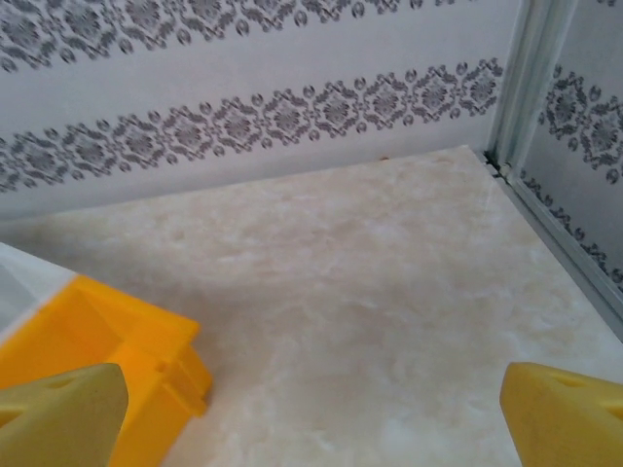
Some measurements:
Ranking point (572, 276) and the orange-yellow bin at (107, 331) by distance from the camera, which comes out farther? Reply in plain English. Point (572, 276) sits farther back.
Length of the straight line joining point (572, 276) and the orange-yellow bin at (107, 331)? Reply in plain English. It comes to 430 mm.
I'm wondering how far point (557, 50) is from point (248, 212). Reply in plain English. Best guess: 373 mm.
